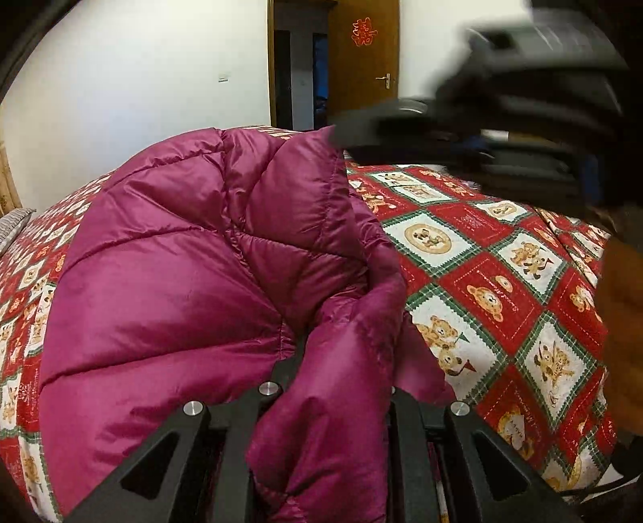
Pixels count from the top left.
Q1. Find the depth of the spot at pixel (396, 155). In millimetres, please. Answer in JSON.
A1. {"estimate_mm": 71}

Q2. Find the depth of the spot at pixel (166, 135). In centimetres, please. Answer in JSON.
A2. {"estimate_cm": 135.7}

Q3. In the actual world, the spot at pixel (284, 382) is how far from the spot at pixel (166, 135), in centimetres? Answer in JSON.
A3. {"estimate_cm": 203.6}

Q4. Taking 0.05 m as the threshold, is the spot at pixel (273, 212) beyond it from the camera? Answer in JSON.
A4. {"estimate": true}

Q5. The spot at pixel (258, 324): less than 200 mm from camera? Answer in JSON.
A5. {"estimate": true}

